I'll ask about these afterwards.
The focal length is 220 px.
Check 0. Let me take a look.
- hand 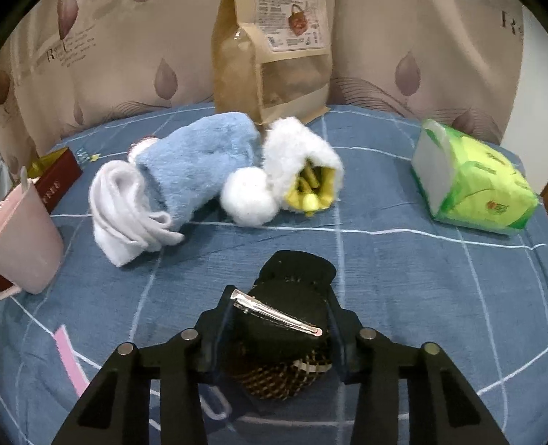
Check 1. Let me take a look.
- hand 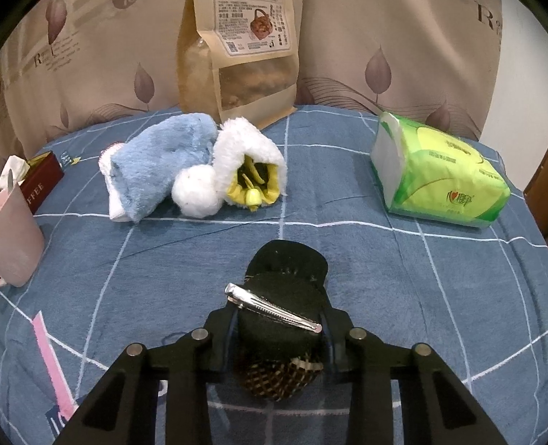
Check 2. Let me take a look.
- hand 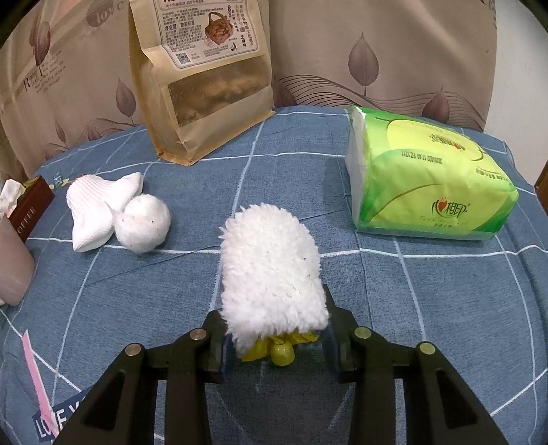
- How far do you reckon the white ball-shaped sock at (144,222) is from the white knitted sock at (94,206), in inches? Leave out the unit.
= 3.1
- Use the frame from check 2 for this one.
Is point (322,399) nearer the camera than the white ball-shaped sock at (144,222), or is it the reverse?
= point (322,399)
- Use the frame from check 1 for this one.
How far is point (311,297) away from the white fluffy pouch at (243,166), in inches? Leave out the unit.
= 4.0
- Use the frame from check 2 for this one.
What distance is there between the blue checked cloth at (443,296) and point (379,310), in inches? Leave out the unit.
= 2.0
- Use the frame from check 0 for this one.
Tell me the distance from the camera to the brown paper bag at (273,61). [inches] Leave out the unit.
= 7.0
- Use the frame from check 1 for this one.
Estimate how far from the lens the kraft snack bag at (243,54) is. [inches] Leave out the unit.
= 7.7
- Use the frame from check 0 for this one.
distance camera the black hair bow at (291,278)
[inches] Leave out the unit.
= 4.5
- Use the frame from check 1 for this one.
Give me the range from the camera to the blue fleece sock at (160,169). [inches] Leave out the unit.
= 5.8
